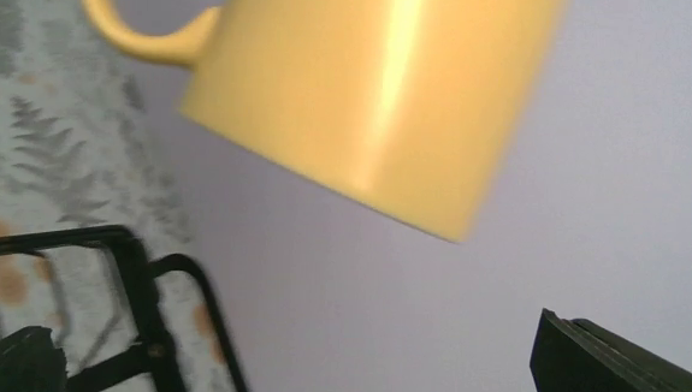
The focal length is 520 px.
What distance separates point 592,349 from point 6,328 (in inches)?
17.43

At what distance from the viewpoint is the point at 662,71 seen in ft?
1.536

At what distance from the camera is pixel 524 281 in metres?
0.518

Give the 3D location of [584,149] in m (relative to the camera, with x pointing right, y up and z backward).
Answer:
(0.217, 0.043, -0.494)

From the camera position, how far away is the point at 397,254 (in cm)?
56.0

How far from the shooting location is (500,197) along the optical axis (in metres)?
0.522

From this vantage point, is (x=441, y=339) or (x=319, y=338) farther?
(x=319, y=338)

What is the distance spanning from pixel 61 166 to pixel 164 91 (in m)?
0.192

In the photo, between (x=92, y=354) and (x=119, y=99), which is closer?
(x=92, y=354)

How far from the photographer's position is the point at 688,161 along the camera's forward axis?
0.467 metres

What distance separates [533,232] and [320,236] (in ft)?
0.727

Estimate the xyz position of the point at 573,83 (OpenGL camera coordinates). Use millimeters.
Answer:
(209, 105, -494)

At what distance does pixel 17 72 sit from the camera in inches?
19.57

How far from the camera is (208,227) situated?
64.3 cm

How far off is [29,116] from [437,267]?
0.444 m

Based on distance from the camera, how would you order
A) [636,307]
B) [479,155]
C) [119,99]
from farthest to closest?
[119,99]
[636,307]
[479,155]

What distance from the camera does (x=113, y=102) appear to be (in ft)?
2.017

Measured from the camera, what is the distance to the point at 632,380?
7.7 centimetres

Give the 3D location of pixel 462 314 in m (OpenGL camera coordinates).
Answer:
(0.116, -0.119, -0.540)

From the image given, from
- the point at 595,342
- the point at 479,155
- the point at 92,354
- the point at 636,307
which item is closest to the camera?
the point at 595,342

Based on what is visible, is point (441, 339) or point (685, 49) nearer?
point (685, 49)

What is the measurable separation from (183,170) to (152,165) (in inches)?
1.57

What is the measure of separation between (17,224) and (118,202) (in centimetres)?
12.9
